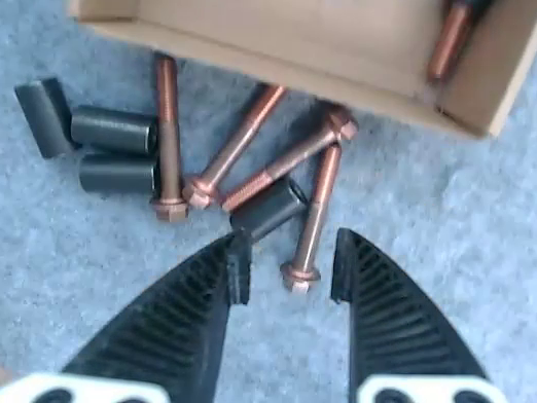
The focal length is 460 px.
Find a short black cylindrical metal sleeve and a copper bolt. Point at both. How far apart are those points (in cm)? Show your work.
Short black cylindrical metal sleeve: pixel (107, 130), depth ≈ 20.4 cm
Copper bolt: pixel (201, 192), depth ≈ 21.3 cm
Gap across the image ≈ 4.8 cm
Depth gap = 21.3 - 20.4 = 0.9 cm
Straight-line distance = sqrt(gap across the image^2 + depth gap^2) = sqrt(4.8^2 + 0.9^2) = 4.9 cm
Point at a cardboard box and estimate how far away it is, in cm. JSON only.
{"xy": [318, 2], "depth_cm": 19.6}
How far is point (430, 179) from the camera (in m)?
0.220
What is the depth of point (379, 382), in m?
0.076
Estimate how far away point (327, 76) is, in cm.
19.7
